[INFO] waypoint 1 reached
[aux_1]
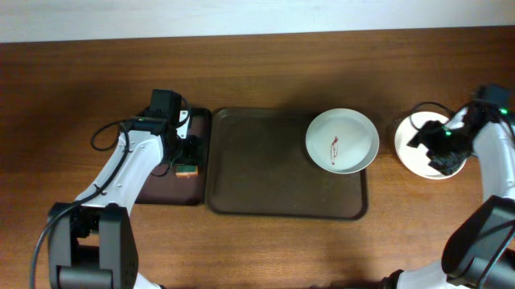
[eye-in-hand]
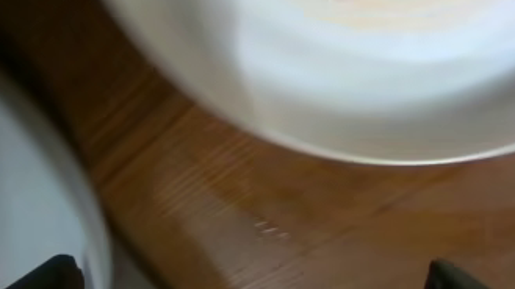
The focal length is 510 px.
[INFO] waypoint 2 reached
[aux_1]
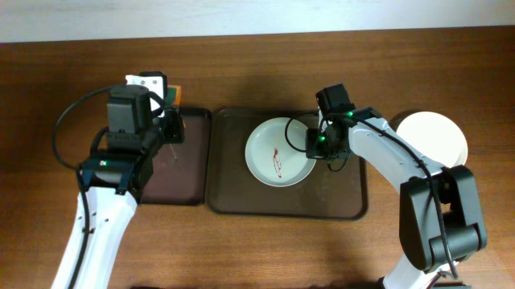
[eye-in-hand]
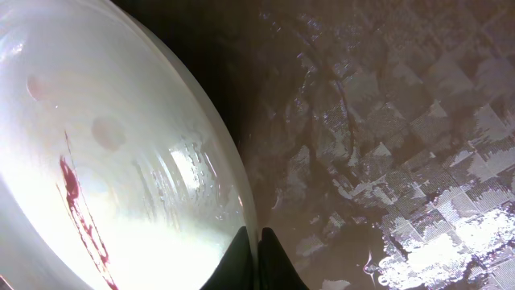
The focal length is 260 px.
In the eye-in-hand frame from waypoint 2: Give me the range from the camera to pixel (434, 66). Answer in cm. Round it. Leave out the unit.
10
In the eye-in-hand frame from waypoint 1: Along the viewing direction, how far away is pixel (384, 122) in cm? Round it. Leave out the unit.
17
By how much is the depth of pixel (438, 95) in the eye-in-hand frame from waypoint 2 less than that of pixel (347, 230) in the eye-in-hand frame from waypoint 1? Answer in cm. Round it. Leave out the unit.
10
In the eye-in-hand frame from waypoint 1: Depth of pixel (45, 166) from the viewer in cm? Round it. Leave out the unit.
20
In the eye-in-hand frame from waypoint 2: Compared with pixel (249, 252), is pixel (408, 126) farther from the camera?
yep
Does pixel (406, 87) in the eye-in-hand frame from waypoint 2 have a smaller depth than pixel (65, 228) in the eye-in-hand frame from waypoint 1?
yep
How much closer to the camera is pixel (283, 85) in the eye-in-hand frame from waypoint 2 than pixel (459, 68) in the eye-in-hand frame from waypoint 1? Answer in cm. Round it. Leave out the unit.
5
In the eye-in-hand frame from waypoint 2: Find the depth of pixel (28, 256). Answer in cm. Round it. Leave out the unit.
15
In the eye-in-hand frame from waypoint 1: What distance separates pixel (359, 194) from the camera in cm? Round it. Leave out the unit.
20
